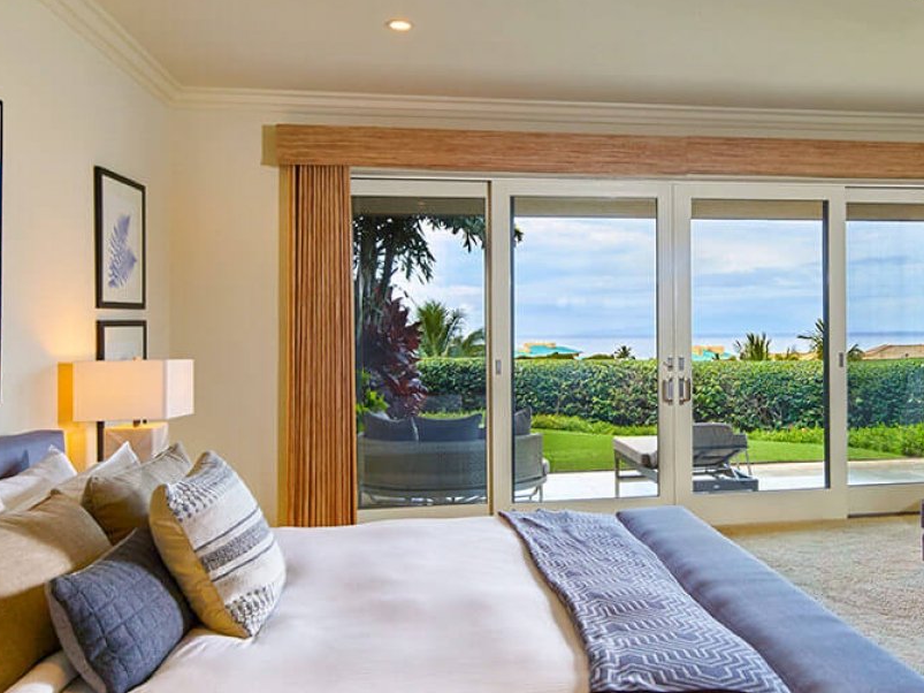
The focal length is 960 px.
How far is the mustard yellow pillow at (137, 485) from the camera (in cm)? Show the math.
Endpoints: (93, 518), (184, 449)
Real size ≈ 27.8 cm
Apparent size = √((184 − 93)² + (518 − 449)²) = 114 px
Depth = focal length × real size / apparent size = 960 × 27.8 / 114 = 234.1 cm
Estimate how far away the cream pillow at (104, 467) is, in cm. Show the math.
Endpoints: (59, 493), (131, 445)
Real size ≈ 24.1 cm
Apparent size = √((131 − 59)² + (493 − 445)²) = 87 px
Depth = focal length × real size / apparent size = 960 × 24.1 / 87 = 265.9 cm
